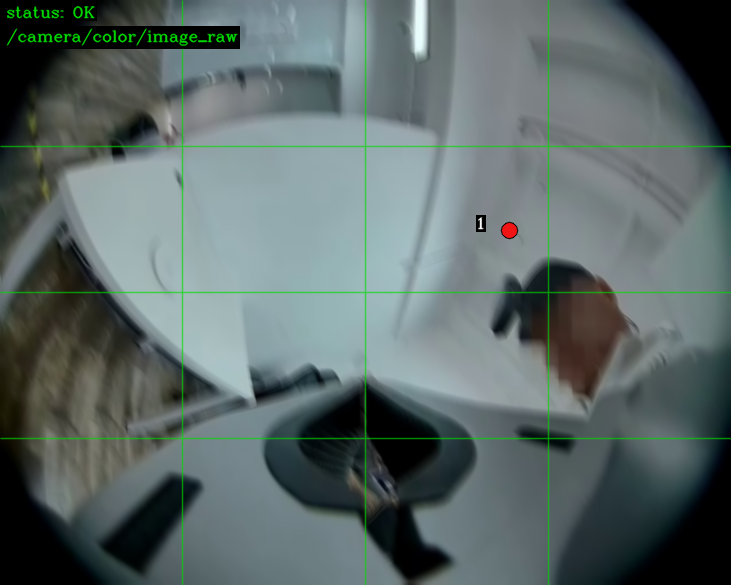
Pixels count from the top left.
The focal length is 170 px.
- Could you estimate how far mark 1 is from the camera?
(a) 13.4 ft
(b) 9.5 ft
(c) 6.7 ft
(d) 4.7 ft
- (d)
